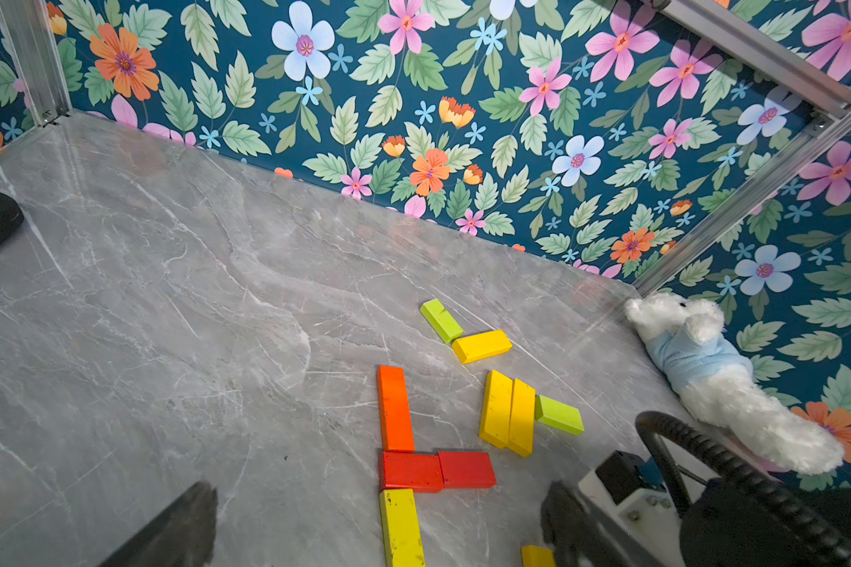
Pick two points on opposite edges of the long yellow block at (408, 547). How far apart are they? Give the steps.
Actual size ≈ 3.1 cm
Opposite edges: (385, 551), (422, 546)
Apparent size = √((422 − 385)² + (551 − 546)²) = 37 px
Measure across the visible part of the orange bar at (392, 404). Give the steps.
Actual size ≈ 8.6 cm
Opposite edges: (387, 366), (399, 451)
Apparent size = √((399 − 387)² + (451 − 366)²) = 86 px
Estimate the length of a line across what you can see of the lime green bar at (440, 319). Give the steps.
Actual size ≈ 6.3 cm
Opposite edges: (425, 302), (456, 338)
Apparent size = √((456 − 425)² + (338 − 302)²) = 48 px
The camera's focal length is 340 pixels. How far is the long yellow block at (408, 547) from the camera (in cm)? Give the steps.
Distance from the camera = focal length × actual size ÷ apparent size = 340 × 3.1 ÷ 37 = 28.5 cm
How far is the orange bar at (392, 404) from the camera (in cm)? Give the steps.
Distance from the camera = focal length × actual size ÷ apparent size = 340 × 8.6 ÷ 86 = 34.0 cm
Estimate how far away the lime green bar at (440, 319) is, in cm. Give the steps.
Distance from the camera = focal length × actual size ÷ apparent size = 340 × 6.3 ÷ 48 = 44.6 cm
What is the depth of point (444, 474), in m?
0.328
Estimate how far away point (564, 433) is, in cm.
43.5
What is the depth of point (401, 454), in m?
0.325
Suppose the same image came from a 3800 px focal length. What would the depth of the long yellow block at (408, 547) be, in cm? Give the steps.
Distance from the camera = focal length × actual size ÷ apparent size = 3800 × 3.1 ÷ 37 = 318.4 cm
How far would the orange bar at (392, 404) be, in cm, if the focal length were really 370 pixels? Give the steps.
Distance from the camera = focal length × actual size ÷ apparent size = 370 × 8.6 ÷ 86 = 37.0 cm
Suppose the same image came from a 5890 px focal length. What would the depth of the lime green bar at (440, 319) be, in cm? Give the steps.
Distance from the camera = focal length × actual size ÷ apparent size = 5890 × 6.3 ÷ 48 = 773.1 cm
